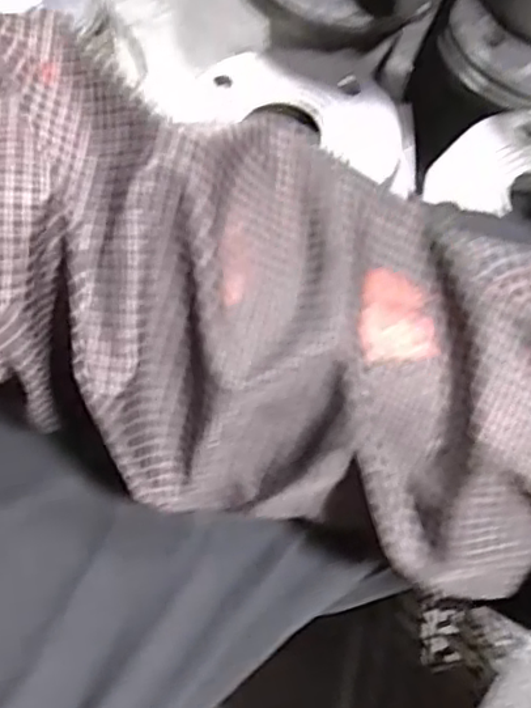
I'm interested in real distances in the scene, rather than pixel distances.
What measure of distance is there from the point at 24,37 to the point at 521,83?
0.507m

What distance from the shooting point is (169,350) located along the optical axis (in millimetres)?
216

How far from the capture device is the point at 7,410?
0.304 meters

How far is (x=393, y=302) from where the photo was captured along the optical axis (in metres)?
0.219

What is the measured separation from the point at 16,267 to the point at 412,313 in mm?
105

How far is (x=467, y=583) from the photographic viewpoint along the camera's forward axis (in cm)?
22.7

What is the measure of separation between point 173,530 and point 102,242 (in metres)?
0.114

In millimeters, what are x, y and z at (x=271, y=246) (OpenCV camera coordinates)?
(2, -29, 213)

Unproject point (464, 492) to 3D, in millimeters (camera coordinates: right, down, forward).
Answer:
(51, 35, 205)

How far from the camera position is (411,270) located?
22.2 cm

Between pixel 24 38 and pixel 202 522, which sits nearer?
pixel 24 38

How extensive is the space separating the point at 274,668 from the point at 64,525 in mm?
403

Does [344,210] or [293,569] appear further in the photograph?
[293,569]

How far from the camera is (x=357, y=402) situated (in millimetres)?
204

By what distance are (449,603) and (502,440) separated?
310 millimetres

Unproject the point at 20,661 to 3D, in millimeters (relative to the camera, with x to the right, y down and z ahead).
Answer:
(-84, 105, 277)

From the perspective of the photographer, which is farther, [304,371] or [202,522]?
[202,522]

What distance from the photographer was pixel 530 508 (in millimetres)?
207

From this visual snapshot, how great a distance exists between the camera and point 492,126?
620mm

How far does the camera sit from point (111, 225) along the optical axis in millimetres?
203

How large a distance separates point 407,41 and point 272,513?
54.0 cm
